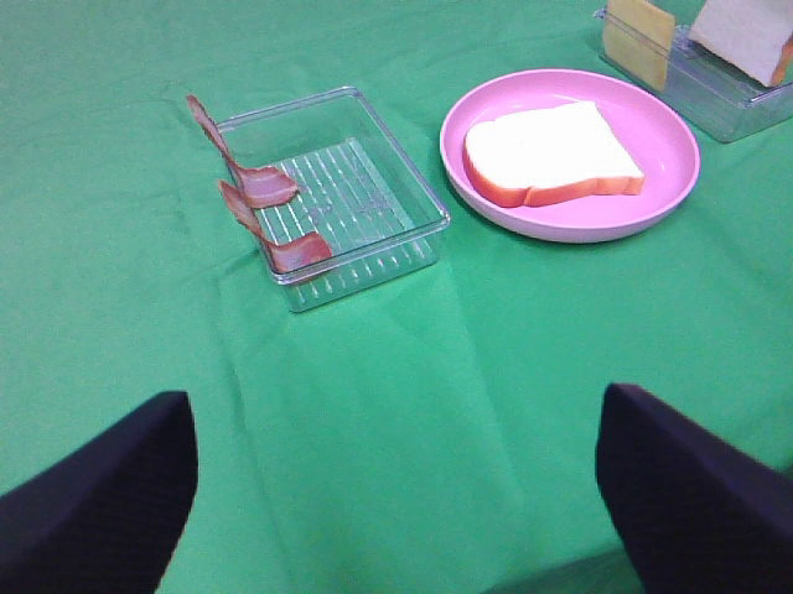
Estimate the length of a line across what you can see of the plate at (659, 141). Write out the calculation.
Physical span ≈ 20.8 cm
Opposite edges: (441, 155), (699, 155)
Span in pixels = 699 - 441 = 258 px
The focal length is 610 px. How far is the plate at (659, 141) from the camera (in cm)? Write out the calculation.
Depth = focal length · physical span / span in pixels = 610 · 20.8 / 258 = 49.2 cm
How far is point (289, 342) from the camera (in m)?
0.428
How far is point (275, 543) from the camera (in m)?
0.342
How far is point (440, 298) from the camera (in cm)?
44.9
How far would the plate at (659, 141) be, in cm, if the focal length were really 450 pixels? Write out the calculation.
Depth = focal length · physical span / span in pixels = 450 · 20.8 / 258 = 36.3 cm
